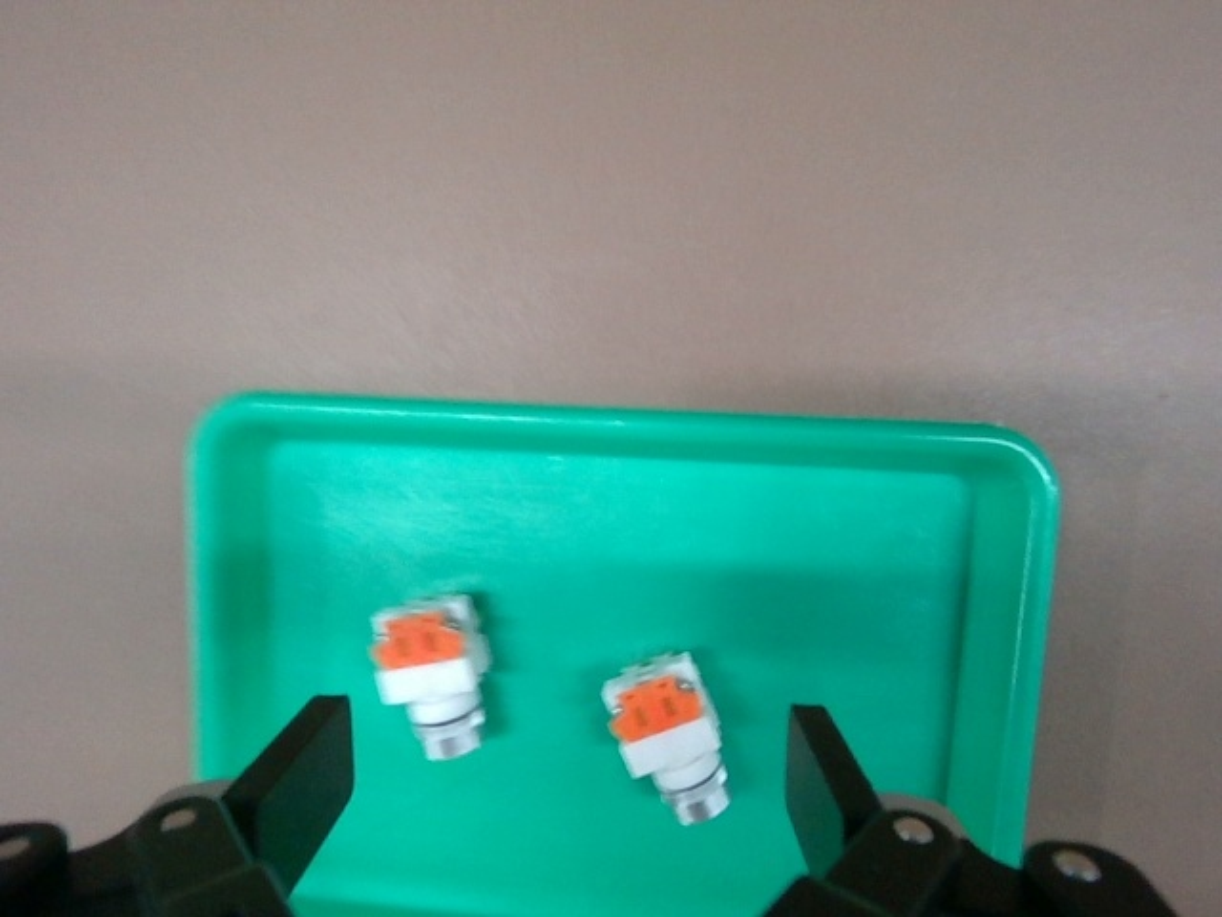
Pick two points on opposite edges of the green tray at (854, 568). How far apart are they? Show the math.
True span: about 33.3 cm
Edge pixels: (196, 651), (1037, 687)
Apparent span = sqrt((1037 - 196)^2 + (687 - 651)^2) = 842 px
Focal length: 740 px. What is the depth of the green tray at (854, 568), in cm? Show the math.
Distance = focal length * true span / apparent span = 740 * 33.3 / 842 = 29.3 cm
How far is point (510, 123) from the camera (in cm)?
29.2
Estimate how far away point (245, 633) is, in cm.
31.5
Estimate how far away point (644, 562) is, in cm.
30.9
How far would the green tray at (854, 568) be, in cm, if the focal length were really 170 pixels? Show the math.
Distance = focal length * true span / apparent span = 170 * 33.3 / 842 = 6.7 cm
